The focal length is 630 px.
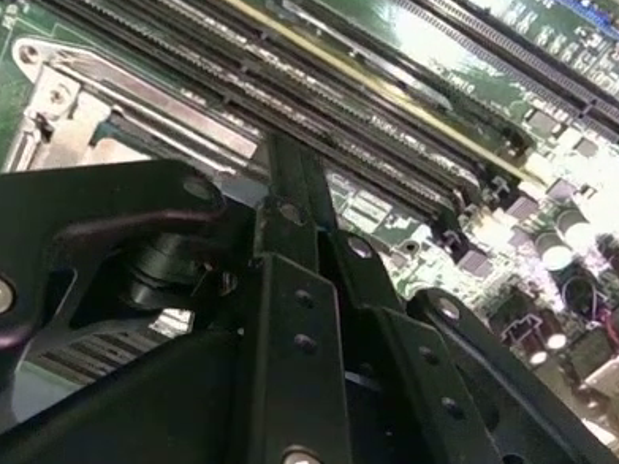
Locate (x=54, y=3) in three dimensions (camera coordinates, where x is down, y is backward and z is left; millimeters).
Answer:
(-60, -155, 66)

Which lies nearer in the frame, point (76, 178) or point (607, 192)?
point (76, 178)

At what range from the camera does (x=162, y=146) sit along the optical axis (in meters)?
0.177

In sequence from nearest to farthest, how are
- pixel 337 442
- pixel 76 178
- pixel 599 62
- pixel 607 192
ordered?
1. pixel 337 442
2. pixel 76 178
3. pixel 599 62
4. pixel 607 192

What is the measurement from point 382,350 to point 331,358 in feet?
0.052

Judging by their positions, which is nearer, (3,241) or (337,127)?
(3,241)

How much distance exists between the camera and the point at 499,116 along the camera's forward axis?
0.175m

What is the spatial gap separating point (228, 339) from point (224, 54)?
9.8 centimetres

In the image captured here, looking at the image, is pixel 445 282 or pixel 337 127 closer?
pixel 337 127

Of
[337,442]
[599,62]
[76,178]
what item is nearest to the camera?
[337,442]

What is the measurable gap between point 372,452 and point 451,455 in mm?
11

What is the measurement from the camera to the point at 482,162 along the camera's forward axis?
17.7 cm

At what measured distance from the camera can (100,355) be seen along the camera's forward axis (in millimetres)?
222

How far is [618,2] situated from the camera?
0.299ft

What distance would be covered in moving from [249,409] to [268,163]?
0.083 meters

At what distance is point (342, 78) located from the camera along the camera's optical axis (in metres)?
0.169

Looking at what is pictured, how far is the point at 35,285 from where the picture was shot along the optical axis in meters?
0.074

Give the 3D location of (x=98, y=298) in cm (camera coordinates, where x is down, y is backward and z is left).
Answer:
(1.1, -10.5, 3.6)

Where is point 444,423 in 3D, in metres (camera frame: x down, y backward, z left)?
(0.025, -0.085, -0.017)

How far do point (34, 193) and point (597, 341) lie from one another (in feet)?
0.611

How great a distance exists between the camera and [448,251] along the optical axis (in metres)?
0.185

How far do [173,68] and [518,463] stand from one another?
123 mm

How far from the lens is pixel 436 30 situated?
0.164 meters
